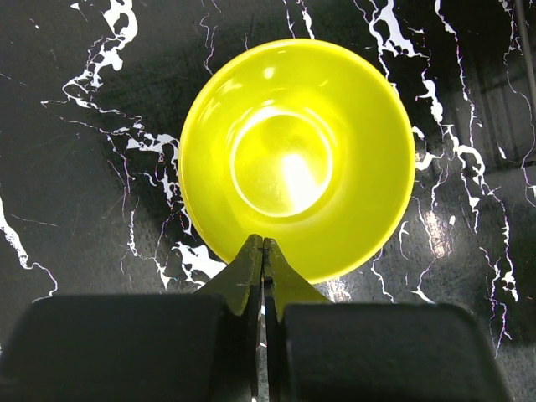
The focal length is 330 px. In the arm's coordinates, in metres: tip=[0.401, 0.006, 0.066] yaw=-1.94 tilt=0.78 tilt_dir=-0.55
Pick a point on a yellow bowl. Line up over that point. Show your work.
Yellow bowl: at (297, 160)
Where the gripper would land: (253, 231)
Gap right in the image ~ 0.027 m
Gap up in the image ~ 0.041 m
Image right, in the arm's axes = (cos(yaw), sin(yaw)) = (cos(-1.94), sin(-1.94)) = (-0.361, -0.933)
Image up, in the arm's axes = (-sin(yaw), cos(yaw)) = (0.933, -0.361)
Move = gap right * image right + gap up * image up = 0.027 * (-0.361, -0.933) + 0.041 * (0.933, -0.361) = (0.029, -0.040) m
New position = tip + move = (0.401, 0.006) + (0.029, -0.040) = (0.430, -0.034) m
Distance to move = sqrt(0.029**2 + (-0.040)**2) = 0.049 m
Lined up before the move (within 0.02 m)? 0.049 >= 0.02, so no
